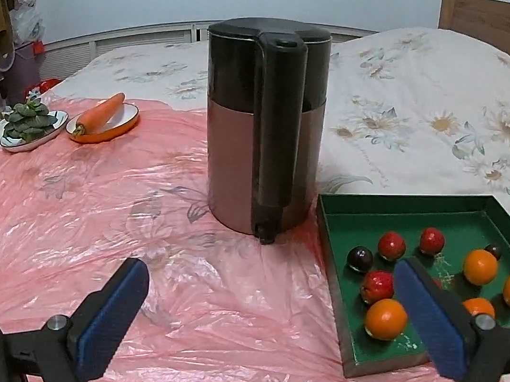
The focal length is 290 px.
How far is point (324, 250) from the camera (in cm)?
30.7
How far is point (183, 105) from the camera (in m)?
0.65
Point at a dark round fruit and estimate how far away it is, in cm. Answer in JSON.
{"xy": [360, 257], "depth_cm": 28.4}
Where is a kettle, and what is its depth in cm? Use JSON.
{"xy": [267, 66], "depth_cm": 19.9}
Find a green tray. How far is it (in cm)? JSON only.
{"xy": [471, 223], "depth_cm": 36.1}
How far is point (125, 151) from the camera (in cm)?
47.4
